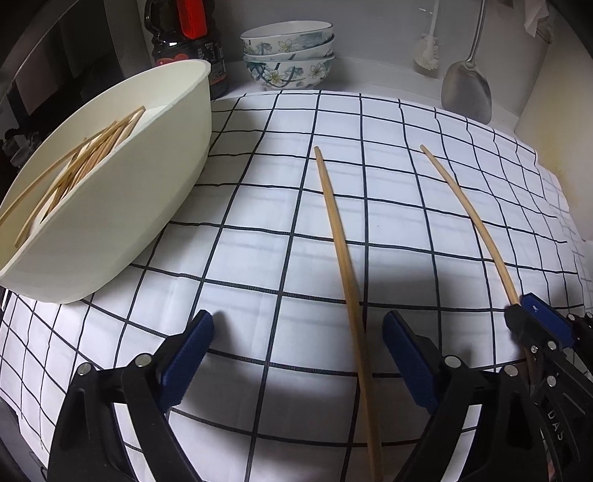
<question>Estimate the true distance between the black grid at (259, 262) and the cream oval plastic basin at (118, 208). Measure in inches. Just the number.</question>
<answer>3.4</answer>
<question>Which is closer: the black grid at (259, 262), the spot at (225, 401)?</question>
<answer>spot at (225, 401)</answer>
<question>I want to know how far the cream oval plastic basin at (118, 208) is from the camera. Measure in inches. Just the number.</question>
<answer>3.7</answer>
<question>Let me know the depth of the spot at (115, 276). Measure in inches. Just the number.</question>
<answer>4.8</answer>
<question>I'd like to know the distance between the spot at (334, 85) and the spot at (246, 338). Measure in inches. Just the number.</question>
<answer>13.7</answer>
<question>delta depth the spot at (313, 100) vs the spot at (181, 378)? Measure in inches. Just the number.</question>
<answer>6.1</answer>
